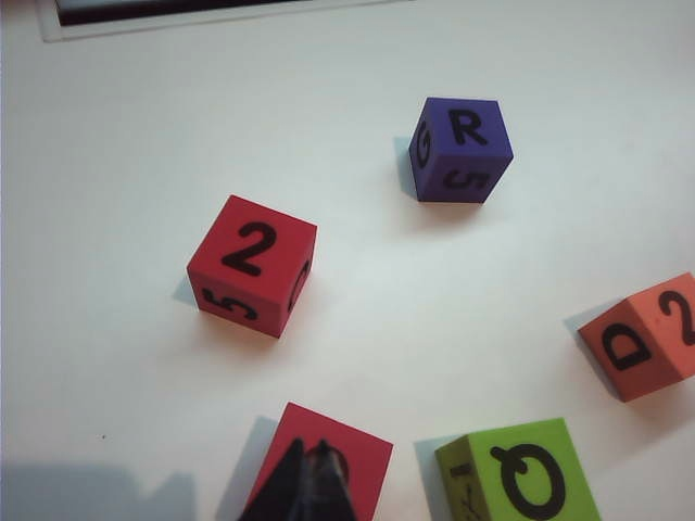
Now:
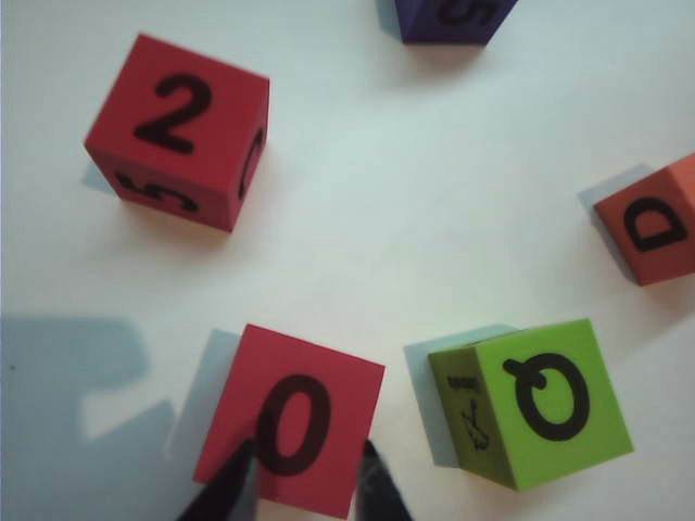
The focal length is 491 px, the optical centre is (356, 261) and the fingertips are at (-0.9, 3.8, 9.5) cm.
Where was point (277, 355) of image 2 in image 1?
[309, 429]
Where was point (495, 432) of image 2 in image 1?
[485, 511]
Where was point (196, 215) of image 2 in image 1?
[254, 323]
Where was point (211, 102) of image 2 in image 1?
[275, 241]
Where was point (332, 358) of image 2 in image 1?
[352, 435]
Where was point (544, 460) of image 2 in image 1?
out of view
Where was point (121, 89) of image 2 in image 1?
[215, 231]
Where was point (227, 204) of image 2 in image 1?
[279, 314]
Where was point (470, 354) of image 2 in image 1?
[464, 441]
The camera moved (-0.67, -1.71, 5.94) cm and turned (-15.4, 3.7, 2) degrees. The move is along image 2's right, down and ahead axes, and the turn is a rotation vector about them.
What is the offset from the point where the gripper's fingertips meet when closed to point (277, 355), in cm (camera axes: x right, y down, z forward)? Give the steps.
Same point in image 1: (309, 429)
Lens distortion: small
With the camera's turn undone = (309, 429) rotated by (15.4, -3.7, -2) degrees = (283, 294)
Shift in y = 294 - 355 = -61 px
Pixels from centre = 294 - 261 = 33 px
Depth = (focal length · move down - pixels from centre · move ahead) / shift = (491 · (-1.71) - 33 · 5.94) / (-61) = (-839.61 - 196.02) / (-61) = -1035.63 / (-61) = 17.0 cm
Right of the camera = (x - centre x) · depth / focal length = (277 - 356) · 17.0 / 491 = -2.7 cm
Down from the camera = (y - centre y) · depth / focal length = (355 - 261) · 17.0 / 491 = 3.3 cm
Offset = (right, down, depth) - fingertips = (-2.7, 3.3, 17.0) - (-0.9, 3.8, 9.5) = (-1.8, -0.5, 7.5) cm
Between the fingers? no
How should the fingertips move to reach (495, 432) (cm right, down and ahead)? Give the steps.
Same point in image 1: (485, 511)
Lens distortion: small
With the camera's turn undone = (485, 511) rotated by (15.4, -3.7, -2) degrees = (447, 356)
Shift in y = 356 - 432 = -76 px
Pixels from centre = 356 - 261 = 95 px
Depth = (focal length · move down - pixels from centre · move ahead) / shift = (491 · (-1.71) - 95 · 5.94) / (-76) = (-839.61 - 564.3) / (-76) = -1403.91 / (-76) = 18.5 cm
Right of the camera = (x - centre x) · depth / focal length = (495 - 356) · 18.5 / 491 = 5.2 cm
Down from the camera = (y - centre y) · depth / focal length = (432 - 261) · 18.5 / 491 = 6.4 cm
Offset = (right, down, depth) - fingertips = (5.2, 6.4, 18.5) - (-0.9, 3.8, 9.5) = (6.1, 2.6, 9.0) cm
Between the fingers? no
